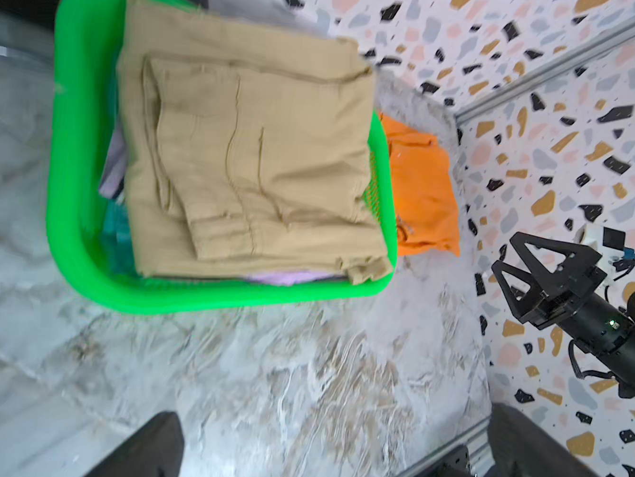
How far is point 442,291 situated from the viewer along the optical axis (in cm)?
67.0

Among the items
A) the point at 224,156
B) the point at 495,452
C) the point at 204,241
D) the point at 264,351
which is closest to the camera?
the point at 495,452

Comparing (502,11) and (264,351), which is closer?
(264,351)

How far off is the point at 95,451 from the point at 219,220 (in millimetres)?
221

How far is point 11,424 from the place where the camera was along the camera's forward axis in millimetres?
270

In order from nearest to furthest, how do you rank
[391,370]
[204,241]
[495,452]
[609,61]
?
[495,452]
[204,241]
[391,370]
[609,61]

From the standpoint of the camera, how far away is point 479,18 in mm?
575

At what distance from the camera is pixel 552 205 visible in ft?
2.315

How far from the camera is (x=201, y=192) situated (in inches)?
11.76

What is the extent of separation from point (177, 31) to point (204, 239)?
17.1cm

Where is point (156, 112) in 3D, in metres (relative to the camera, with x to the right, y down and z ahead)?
(-0.140, -0.103, 0.289)

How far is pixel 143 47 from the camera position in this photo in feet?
0.908

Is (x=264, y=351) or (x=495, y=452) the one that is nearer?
(x=495, y=452)

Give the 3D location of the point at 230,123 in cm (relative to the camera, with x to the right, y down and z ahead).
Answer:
(-8.4, -10.5, 31.8)

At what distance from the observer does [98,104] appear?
0.913 ft

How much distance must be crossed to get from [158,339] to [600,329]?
0.484 meters

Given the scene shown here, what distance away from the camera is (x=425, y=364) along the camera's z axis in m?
0.598

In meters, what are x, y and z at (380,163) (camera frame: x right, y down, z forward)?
(0.093, -0.100, 0.453)

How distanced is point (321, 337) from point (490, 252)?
22.96 inches

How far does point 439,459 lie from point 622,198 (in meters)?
0.605

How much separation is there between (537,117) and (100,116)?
0.854 meters

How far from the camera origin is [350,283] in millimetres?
385
